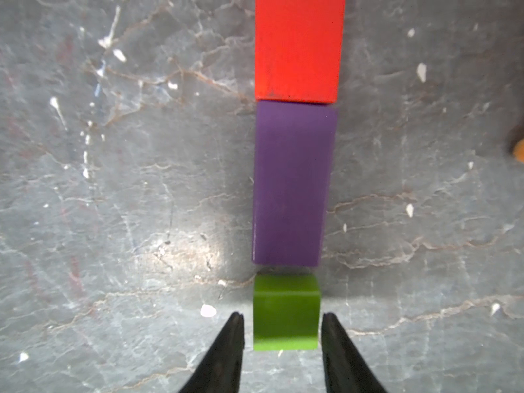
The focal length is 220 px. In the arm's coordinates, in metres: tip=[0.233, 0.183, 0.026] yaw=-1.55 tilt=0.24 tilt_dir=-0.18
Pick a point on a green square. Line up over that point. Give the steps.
Green square: at (284, 306)
Spot straight below the gripper: (288, 320)
Gap right in the picture ≈ -0.002 m
Gap up in the picture ≈ 0.007 m
Picture right, in the arm's axes = (cos(yaw), sin(yaw)) = (cos(-1.55), sin(-1.55)) = (0.021, -1.000)
Picture up, in the arm's axes = (-sin(yaw), cos(yaw)) = (1.000, 0.021)
Move = gap right × picture right + gap up × picture up = -0.002 × (0.021, -1.000) + 0.007 × (1.000, 0.021) = (0.007, 0.002) m
Goal = tip + move = (0.233, 0.183) + (0.007, 0.002) = (0.240, 0.185) m
Distance to move = √(0.007² + 0.002²) = 0.007 m
Already lined up (within 0.02 m)? 0.007 < 0.02, so yes
